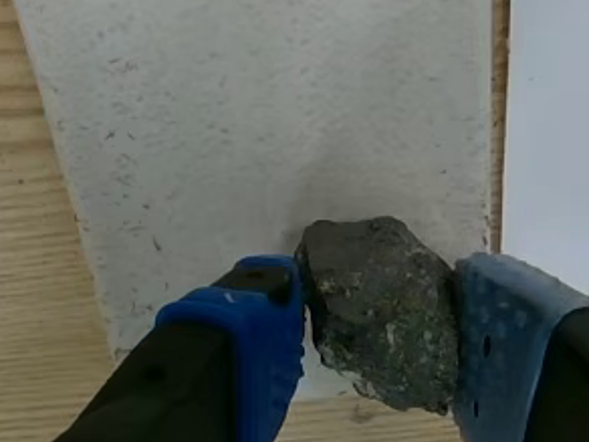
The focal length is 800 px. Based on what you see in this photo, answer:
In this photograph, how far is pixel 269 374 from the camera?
0.12 metres

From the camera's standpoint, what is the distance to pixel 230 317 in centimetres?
10.6

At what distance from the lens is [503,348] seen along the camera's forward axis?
0.360ft

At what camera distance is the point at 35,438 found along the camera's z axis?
5.77 inches

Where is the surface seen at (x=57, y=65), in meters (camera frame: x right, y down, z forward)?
(-0.030, -0.019, 0.103)

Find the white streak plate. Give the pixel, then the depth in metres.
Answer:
(261,43), 0.102 metres

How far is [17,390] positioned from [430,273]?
77mm

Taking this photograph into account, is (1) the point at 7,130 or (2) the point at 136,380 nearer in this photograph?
(2) the point at 136,380

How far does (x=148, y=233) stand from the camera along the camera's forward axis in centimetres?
11.4

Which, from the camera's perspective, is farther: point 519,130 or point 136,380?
point 519,130

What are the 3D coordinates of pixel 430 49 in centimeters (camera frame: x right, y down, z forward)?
(1.7, -2.2, 10.3)

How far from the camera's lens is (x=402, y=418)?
0.476 feet

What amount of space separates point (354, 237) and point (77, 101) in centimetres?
4.1

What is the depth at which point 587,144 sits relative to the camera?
12.1cm

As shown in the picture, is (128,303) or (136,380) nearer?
(136,380)

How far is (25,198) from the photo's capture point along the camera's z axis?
125 millimetres

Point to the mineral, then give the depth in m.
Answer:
(378,317), 0.119 m

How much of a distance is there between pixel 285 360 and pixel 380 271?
0.02m

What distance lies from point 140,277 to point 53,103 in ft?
0.09
